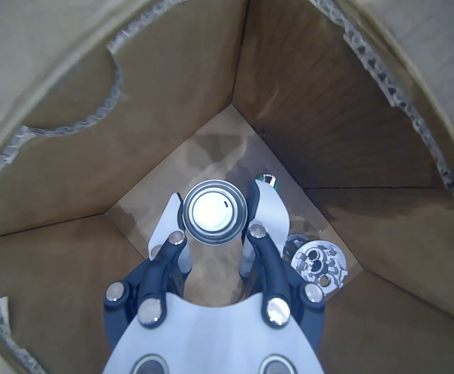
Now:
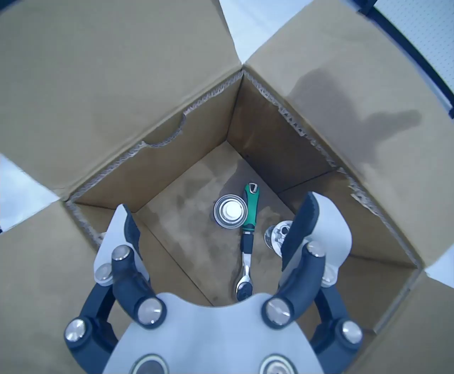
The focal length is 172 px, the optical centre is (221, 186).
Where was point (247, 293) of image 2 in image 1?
hidden
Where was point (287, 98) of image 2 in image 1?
[369, 9]
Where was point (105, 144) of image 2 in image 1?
out of view
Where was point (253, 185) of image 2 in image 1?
[269, 177]
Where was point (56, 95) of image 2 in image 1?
out of view
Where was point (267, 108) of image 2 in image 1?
[314, 34]
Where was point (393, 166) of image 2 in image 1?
out of view
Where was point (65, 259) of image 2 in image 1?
out of view
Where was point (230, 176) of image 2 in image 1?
[236, 162]
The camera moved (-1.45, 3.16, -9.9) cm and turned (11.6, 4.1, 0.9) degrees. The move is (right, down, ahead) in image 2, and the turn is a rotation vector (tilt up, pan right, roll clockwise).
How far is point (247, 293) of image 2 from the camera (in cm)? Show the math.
In image 1: hidden, so can't triangulate
Estimated depth: about 27.0 cm
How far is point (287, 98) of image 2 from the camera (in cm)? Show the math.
In image 1: (369, 9)
Lens distortion: too large to triangulate
Estimated depth: about 17.7 cm
